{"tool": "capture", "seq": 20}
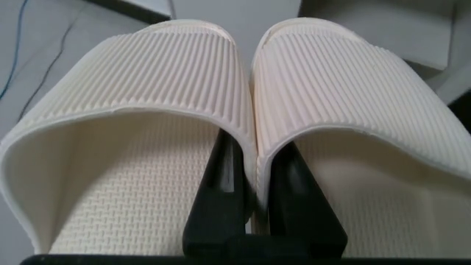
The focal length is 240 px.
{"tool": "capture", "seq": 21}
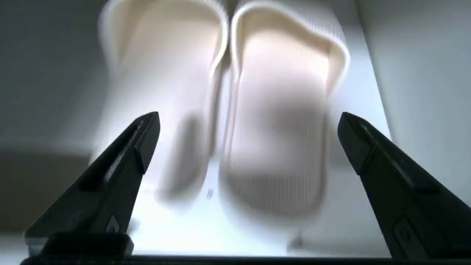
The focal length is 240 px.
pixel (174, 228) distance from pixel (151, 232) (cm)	3
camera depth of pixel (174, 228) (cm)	36
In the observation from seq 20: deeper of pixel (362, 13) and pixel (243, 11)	pixel (362, 13)
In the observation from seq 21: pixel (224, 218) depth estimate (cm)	36
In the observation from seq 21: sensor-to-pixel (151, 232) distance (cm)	35
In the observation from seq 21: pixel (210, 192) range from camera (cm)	38
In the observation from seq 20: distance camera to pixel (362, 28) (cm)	53
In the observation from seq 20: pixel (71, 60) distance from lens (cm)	102
